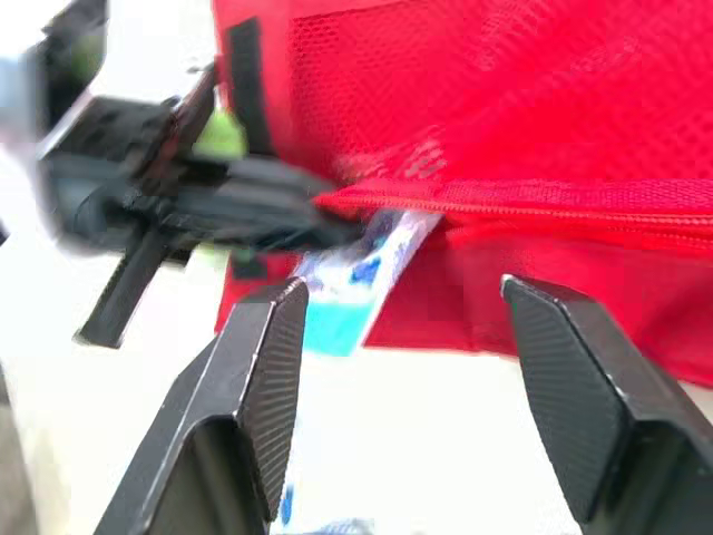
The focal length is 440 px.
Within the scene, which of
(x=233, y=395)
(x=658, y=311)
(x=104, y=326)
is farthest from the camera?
(x=104, y=326)

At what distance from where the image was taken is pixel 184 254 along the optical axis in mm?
169

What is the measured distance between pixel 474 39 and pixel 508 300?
0.094m

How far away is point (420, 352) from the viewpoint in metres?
0.144

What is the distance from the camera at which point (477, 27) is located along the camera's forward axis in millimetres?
141

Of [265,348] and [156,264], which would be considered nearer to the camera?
[265,348]

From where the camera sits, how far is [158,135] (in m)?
0.139

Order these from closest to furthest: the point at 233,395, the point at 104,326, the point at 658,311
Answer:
1. the point at 233,395
2. the point at 658,311
3. the point at 104,326

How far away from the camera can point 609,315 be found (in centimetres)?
7.2

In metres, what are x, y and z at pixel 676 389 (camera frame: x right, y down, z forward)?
(0.045, 0.017, 0.060)

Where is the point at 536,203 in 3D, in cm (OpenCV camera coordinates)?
(4.6, -1.7, 11.1)

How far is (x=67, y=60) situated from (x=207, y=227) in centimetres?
6.4

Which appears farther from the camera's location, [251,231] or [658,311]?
[251,231]

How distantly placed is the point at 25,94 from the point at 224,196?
0.195 feet

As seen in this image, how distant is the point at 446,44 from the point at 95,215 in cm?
12.9

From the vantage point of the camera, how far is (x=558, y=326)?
0.242 feet

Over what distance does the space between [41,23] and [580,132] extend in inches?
6.05

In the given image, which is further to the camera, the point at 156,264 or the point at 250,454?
the point at 156,264

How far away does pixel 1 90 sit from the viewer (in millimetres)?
120

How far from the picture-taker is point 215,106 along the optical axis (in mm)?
183

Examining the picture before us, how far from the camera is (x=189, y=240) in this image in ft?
0.516

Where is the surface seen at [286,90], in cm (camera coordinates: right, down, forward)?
(-2.9, -7.2, 17.5)

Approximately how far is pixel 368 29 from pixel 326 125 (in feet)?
0.125
